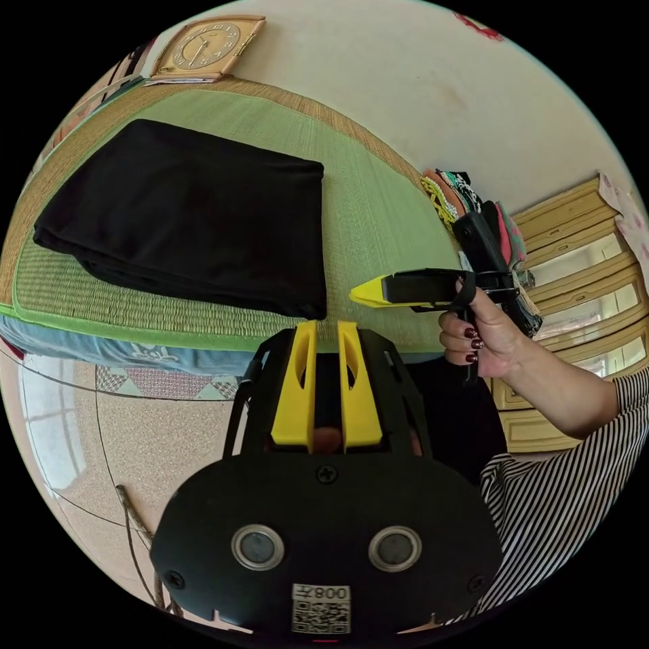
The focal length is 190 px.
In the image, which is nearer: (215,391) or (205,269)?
(205,269)

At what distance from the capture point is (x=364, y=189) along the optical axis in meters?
0.50

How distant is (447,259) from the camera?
72.3cm

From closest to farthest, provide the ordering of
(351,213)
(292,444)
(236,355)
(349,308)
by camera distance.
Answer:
1. (292,444)
2. (236,355)
3. (349,308)
4. (351,213)

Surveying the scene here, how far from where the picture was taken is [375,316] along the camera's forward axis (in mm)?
358

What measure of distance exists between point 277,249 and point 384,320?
23.9cm

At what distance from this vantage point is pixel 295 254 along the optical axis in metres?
0.27

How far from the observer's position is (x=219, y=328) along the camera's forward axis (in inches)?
8.19

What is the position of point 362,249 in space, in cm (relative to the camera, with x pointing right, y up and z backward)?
(8.3, 16.6, -39.9)

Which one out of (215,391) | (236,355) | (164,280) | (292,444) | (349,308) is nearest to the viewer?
(292,444)

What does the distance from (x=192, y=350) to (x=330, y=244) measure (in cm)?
29.9

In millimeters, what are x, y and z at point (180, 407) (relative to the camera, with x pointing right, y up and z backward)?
(-670, -378, -679)

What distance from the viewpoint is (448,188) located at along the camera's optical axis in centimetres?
85.1

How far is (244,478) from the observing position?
0.141ft

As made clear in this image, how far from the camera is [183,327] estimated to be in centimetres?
18.5

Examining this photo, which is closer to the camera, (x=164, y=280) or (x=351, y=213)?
(x=164, y=280)

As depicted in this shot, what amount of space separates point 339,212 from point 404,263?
8.92 inches

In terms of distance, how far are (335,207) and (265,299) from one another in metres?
0.30

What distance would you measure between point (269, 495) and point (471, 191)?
1.42m

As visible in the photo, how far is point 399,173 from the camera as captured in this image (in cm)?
75.9

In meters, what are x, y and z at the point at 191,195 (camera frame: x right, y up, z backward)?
(-0.188, 0.184, -0.194)

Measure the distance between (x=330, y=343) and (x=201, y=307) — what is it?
0.18 m

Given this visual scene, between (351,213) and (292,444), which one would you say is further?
(351,213)
